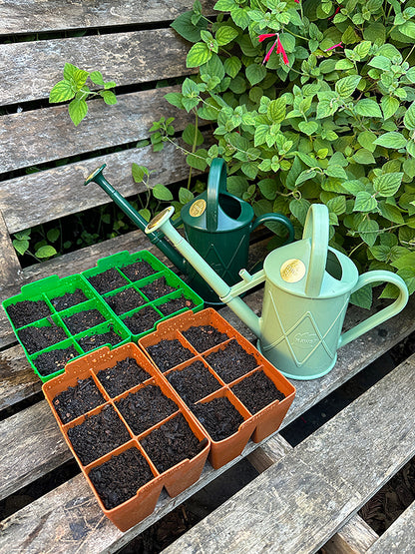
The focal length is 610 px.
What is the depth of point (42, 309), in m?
0.910
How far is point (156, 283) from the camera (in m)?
0.974
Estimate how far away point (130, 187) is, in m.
1.089
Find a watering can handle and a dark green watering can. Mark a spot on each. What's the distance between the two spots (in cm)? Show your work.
Watering can handle: pixel (317, 247), depth ≈ 70.5 cm
Dark green watering can: pixel (207, 230), depth ≈ 86.8 cm
Offset across the image ≈ 13.2 cm
Depth offset = 86.8 − 70.5 = 16.3 cm
Distance = √(offset across the image² + depth offset²) = √(13.2² + 16.3²) = 21.0 cm
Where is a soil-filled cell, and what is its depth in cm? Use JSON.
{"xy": [172, 443], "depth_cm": 72.4}
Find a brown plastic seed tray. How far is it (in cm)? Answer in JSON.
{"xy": [158, 480], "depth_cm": 66.2}
